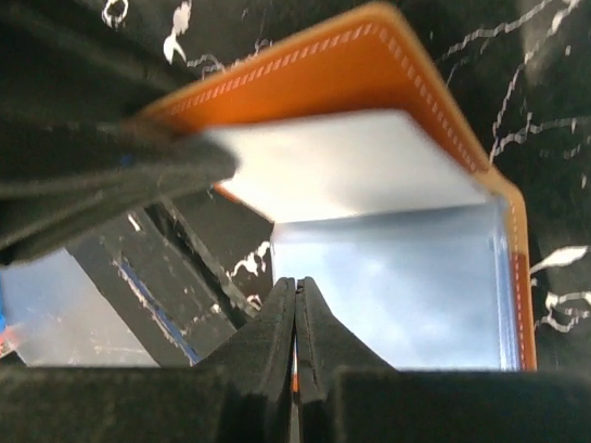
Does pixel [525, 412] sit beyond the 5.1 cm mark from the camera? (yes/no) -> No.
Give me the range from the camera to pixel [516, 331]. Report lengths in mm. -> About 140 mm.
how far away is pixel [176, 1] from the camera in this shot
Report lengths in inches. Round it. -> Its depth is about 8 in.
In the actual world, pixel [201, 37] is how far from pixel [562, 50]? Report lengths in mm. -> About 134 mm apart.
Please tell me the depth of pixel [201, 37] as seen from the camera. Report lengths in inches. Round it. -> 8 in or so.
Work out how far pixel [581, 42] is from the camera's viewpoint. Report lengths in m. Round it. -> The camera is 0.12 m from pixel [581, 42].
